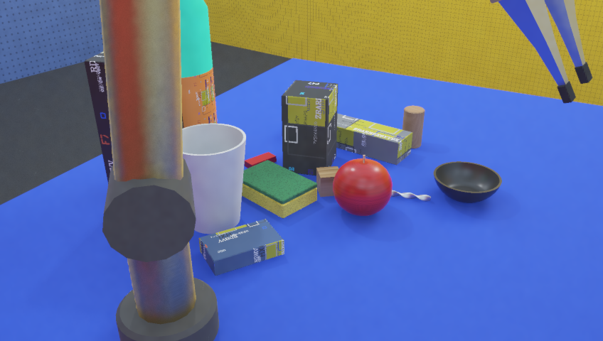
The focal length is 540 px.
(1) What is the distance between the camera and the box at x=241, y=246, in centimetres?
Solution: 59.4
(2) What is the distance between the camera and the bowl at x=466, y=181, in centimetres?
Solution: 74.9
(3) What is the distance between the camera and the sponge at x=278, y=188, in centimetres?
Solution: 69.3
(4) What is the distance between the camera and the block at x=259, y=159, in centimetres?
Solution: 80.6
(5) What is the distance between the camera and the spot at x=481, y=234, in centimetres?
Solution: 64.8
